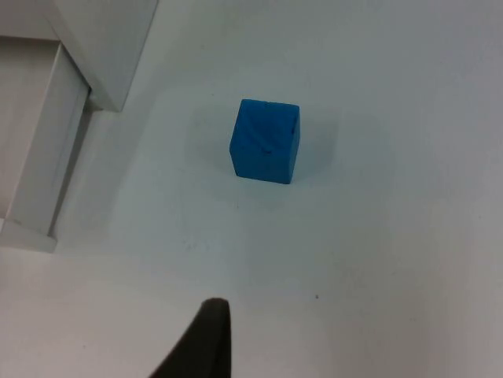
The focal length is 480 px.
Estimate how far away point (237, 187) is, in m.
0.423
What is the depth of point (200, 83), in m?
0.474
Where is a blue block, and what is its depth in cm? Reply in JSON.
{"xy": [266, 135], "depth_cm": 37.9}
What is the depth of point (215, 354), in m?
0.088
